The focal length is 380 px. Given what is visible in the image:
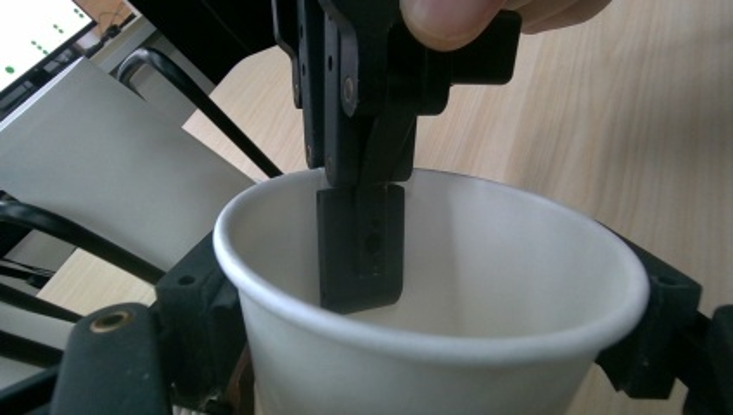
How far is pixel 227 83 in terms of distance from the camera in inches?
21.95

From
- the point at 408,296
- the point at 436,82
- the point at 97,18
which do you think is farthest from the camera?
the point at 97,18

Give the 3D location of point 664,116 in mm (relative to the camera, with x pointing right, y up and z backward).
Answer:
(137, 42, -171)

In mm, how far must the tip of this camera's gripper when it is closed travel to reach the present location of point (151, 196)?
99

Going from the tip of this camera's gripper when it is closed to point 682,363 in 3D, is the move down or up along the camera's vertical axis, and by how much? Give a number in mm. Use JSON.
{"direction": "down", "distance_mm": 19}

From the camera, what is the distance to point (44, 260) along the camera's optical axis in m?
1.229

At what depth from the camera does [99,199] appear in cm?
13.6

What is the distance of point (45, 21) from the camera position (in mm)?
1390

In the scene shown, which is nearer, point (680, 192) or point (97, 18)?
point (680, 192)

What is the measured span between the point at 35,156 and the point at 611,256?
167 millimetres

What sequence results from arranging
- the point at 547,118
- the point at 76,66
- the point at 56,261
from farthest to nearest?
the point at 56,261, the point at 547,118, the point at 76,66

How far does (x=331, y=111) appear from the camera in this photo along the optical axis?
0.085 metres

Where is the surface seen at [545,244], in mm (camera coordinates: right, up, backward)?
(41, -9, -87)

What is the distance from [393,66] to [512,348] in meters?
0.052

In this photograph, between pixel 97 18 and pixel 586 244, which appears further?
pixel 97 18

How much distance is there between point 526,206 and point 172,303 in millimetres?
79

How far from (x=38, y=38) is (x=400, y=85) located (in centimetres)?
189.3

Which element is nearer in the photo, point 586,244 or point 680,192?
point 586,244

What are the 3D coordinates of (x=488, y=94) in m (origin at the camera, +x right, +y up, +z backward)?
(0.079, 0.074, -0.242)

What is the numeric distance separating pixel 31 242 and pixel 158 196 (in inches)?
57.59

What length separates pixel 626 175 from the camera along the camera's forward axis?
16.3cm

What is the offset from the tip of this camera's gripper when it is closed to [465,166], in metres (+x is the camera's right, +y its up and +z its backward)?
(0.047, 0.031, -0.100)

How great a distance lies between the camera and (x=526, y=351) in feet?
0.151

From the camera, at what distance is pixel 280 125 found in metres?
0.373

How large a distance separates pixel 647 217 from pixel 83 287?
0.467 meters

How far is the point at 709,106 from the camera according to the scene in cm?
16.3

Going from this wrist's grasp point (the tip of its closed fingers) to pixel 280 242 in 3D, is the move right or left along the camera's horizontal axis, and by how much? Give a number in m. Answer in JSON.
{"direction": "left", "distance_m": 0.030}
